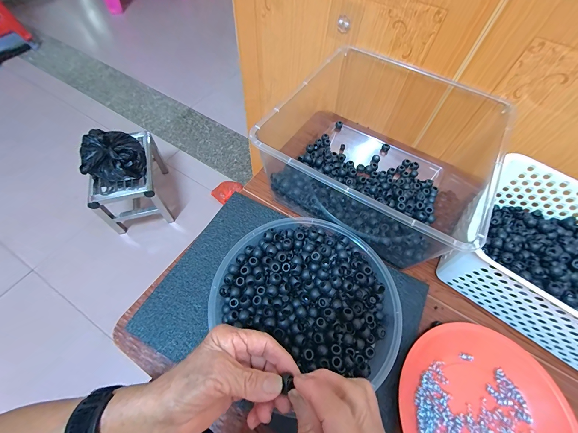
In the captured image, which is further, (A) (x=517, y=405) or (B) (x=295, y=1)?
(B) (x=295, y=1)

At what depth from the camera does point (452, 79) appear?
0.42 meters

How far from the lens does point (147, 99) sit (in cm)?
147.8

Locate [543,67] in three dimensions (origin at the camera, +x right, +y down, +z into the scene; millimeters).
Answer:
(347, -203, 354)

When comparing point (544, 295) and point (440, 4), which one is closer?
point (544, 295)

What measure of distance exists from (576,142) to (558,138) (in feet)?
0.07

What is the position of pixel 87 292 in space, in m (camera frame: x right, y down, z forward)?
(-0.830, 0.313, 1.074)

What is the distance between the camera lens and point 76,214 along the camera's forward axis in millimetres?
979

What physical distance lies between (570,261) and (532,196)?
0.354 feet

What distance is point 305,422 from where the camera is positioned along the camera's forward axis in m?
0.20

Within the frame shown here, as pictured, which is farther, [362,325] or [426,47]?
[426,47]

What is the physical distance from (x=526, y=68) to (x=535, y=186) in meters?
0.17

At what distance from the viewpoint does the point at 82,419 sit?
217 millimetres

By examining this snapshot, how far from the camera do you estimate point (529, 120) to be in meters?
0.40

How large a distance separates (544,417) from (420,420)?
0.496ft

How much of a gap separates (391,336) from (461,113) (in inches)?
15.44

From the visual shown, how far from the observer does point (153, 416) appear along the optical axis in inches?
8.13

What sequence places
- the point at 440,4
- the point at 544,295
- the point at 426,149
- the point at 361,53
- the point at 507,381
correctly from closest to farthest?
the point at 544,295, the point at 507,381, the point at 440,4, the point at 361,53, the point at 426,149

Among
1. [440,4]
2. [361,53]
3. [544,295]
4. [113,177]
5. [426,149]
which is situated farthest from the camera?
[113,177]

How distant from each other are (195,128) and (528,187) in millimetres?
1323

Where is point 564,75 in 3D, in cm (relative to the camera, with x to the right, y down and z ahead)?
(37.0, -18.9, 34.9)

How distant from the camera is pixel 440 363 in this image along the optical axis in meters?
0.33

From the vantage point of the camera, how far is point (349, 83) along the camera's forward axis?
1.713 feet
